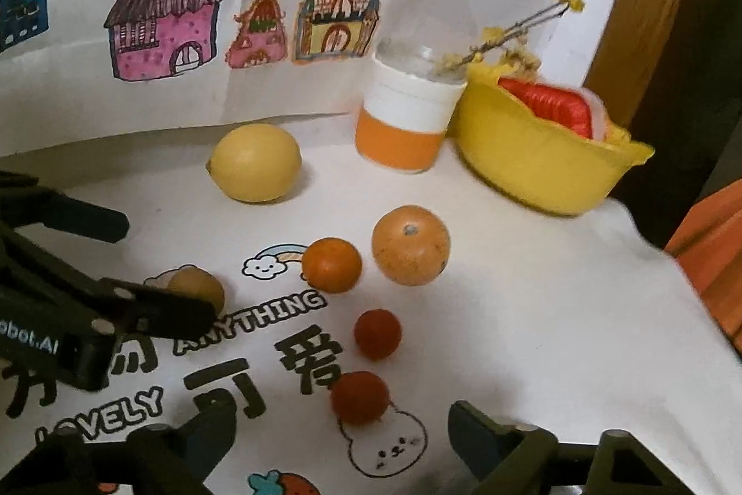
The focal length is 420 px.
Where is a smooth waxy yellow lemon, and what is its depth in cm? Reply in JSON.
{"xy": [255, 171], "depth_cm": 25.1}
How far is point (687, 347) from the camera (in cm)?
27.7
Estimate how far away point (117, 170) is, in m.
0.270
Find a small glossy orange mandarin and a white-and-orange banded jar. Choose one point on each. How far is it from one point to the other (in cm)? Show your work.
Small glossy orange mandarin: at (332, 265), depth ≈ 22.4 cm
White-and-orange banded jar: at (407, 119), depth ≈ 31.2 cm
Difference across the image ≈ 14.2 cm
Depth difference = 31.2 - 22.4 = 8.8 cm
Total distance = sqrt(difference across the image^2 + depth difference^2) = sqrt(14.2^2 + 8.8^2) = 16.7 cm
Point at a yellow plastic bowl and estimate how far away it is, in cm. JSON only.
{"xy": [532, 158], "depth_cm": 30.6}
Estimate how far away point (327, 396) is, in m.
0.192
